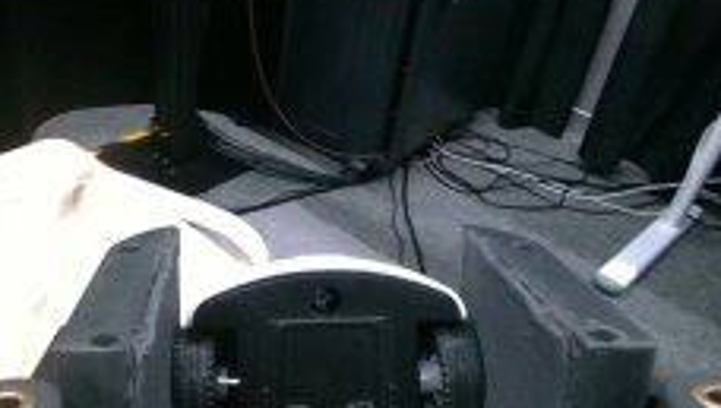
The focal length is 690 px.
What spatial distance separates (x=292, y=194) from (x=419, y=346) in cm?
159.0

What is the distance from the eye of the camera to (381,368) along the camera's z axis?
91mm

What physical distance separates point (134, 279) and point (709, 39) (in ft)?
6.368

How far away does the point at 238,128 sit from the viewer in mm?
1749

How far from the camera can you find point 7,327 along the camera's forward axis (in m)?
0.319

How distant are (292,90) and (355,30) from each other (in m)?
0.227

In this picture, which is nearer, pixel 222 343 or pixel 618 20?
pixel 222 343

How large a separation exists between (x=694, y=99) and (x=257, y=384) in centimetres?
196.5

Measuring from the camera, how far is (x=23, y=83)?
4.636 ft

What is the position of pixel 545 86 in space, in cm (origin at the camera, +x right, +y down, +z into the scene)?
(51.6, -33.2, 206.9)

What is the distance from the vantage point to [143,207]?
0.331 meters

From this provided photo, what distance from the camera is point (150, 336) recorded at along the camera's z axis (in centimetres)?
7.4

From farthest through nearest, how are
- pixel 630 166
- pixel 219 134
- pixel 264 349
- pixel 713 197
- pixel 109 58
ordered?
pixel 630 166
pixel 713 197
pixel 219 134
pixel 109 58
pixel 264 349

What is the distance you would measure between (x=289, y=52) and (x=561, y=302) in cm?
157.4

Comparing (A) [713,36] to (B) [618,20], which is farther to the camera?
(B) [618,20]

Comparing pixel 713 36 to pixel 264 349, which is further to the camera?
pixel 713 36

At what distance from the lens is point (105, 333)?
7.1cm

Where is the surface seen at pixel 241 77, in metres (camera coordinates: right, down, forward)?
(-0.287, -0.302, 1.634)

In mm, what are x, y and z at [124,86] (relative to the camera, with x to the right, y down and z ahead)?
(-559, -278, 1580)

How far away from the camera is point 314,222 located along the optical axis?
5.269 feet

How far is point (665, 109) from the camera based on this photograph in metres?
1.894

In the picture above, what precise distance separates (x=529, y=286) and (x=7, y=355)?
32.2 cm

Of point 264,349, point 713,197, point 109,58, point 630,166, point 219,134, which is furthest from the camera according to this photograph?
point 630,166
